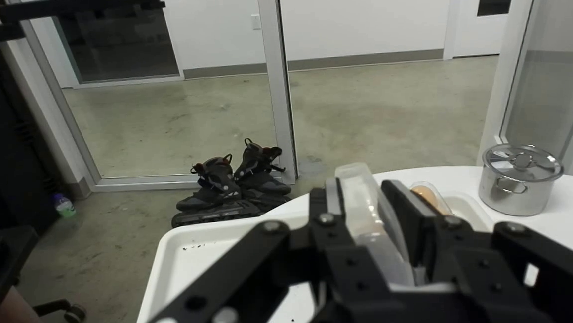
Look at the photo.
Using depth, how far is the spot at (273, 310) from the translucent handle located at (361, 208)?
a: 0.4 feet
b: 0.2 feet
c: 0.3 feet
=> b
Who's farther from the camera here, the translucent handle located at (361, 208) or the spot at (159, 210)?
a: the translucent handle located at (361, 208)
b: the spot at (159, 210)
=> b
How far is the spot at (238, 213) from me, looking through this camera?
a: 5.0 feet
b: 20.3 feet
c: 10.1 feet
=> a
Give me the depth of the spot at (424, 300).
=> 0.3 feet
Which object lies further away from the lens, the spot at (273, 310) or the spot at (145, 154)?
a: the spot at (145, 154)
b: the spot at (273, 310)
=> a
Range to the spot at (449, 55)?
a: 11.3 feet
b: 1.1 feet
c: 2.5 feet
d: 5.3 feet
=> a
